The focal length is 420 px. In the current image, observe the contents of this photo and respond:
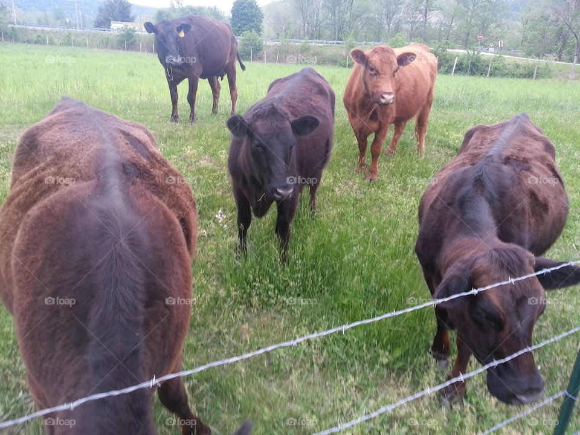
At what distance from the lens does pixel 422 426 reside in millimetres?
2711

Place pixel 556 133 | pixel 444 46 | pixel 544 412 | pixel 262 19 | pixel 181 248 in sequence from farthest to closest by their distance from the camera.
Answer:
pixel 262 19 → pixel 444 46 → pixel 556 133 → pixel 544 412 → pixel 181 248

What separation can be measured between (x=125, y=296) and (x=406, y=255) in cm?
330

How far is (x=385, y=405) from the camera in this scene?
286 centimetres

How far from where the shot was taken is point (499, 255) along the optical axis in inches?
88.7

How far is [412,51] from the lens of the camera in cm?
941

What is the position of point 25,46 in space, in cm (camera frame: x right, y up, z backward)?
(-2397, 1549, -3788)

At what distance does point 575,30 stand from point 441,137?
138 ft

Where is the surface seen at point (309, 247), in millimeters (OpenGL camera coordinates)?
(203, -309, -4328)

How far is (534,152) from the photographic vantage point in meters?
3.94

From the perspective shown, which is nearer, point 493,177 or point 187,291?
point 187,291

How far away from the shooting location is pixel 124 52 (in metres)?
38.8

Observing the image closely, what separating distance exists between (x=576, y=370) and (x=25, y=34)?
185 feet

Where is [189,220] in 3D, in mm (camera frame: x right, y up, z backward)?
(-655, -18, -2727)

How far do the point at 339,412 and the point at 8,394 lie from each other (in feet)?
7.17

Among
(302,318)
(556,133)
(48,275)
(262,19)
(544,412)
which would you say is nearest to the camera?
(48,275)

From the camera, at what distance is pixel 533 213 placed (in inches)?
133

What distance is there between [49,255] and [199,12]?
61.5m

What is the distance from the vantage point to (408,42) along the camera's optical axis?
43.9 m

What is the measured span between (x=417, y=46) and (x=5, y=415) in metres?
10.6

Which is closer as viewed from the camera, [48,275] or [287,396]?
[48,275]

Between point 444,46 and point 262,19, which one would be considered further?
point 262,19

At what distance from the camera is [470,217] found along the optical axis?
288 centimetres
